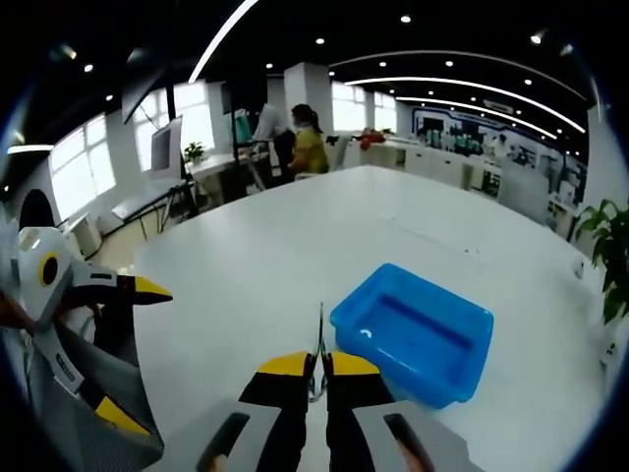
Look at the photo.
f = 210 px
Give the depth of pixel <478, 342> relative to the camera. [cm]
17.8 centimetres.
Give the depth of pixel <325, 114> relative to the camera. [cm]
362.2 centimetres.
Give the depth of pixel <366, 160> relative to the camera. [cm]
288.0 centimetres.
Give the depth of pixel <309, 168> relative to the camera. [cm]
174.5 centimetres.
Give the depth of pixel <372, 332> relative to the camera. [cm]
23.6 centimetres.
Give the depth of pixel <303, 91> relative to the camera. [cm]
304.3 centimetres.
